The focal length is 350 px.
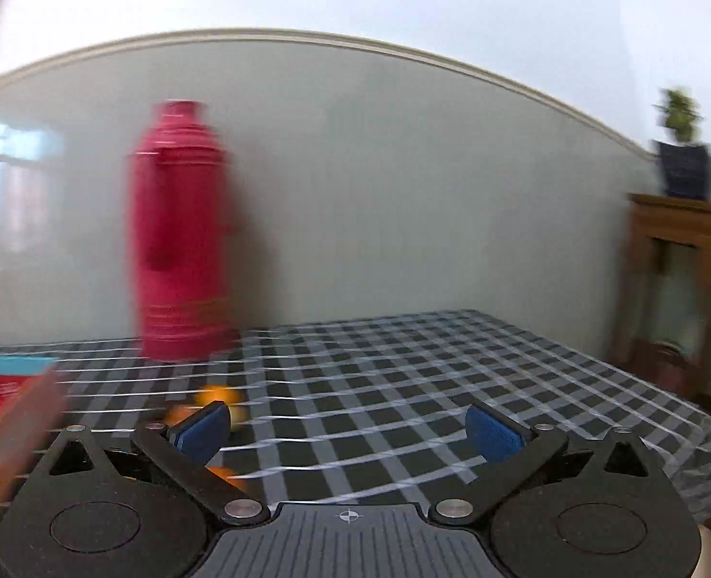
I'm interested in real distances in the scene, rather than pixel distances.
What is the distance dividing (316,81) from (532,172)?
533mm

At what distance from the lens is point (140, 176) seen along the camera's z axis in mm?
373

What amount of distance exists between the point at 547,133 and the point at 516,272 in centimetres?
37.8

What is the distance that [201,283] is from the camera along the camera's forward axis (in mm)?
438

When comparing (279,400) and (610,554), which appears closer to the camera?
(610,554)

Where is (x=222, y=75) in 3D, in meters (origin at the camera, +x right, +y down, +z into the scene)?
(-0.226, -0.377, 0.518)

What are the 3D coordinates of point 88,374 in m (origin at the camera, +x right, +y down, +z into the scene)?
(-0.346, 0.103, 0.364)

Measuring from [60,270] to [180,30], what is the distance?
47.8cm

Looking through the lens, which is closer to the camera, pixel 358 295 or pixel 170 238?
pixel 170 238

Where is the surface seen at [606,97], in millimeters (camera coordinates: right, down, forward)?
(831, -660, 856)

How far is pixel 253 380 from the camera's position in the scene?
1.274ft

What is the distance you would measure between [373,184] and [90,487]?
63.6cm

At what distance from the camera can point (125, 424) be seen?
0.893 feet

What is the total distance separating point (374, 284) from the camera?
662 mm

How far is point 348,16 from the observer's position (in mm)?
579

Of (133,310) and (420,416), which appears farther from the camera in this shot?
(133,310)

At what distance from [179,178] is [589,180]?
1.008 m

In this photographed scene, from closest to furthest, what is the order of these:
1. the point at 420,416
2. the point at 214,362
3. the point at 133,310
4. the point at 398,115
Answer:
the point at 420,416
the point at 214,362
the point at 133,310
the point at 398,115

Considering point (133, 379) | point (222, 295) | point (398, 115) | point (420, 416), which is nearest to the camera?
point (420, 416)

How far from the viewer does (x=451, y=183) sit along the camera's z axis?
0.689m

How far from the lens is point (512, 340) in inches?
21.37

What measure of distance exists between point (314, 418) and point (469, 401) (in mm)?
160

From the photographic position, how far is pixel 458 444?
27.4 centimetres
